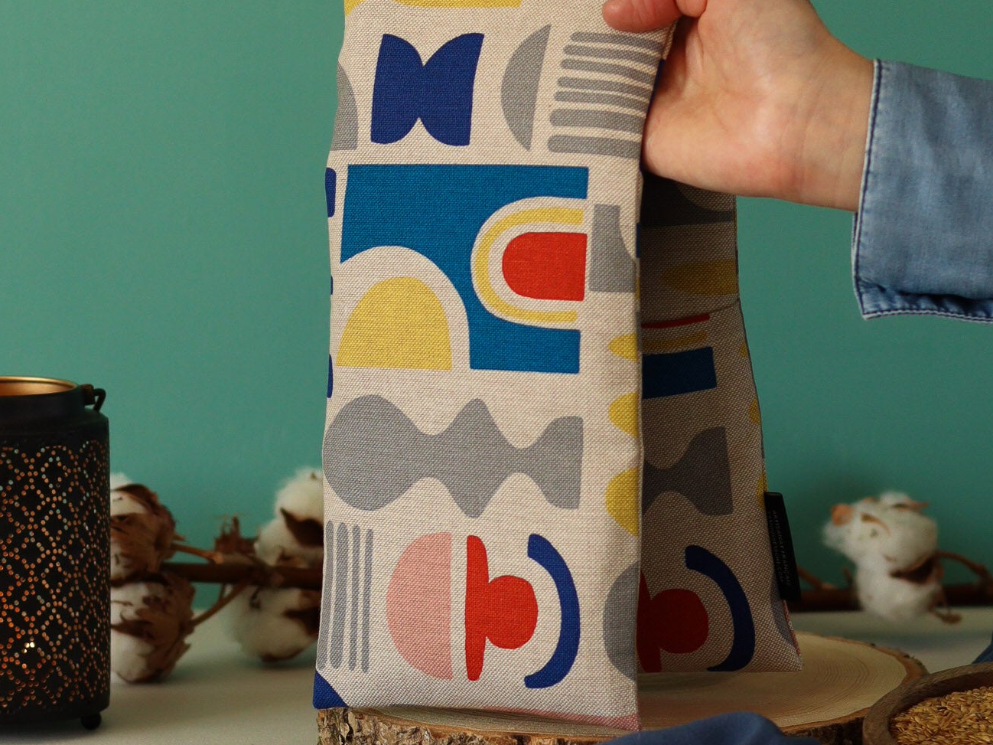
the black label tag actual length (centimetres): 4.4
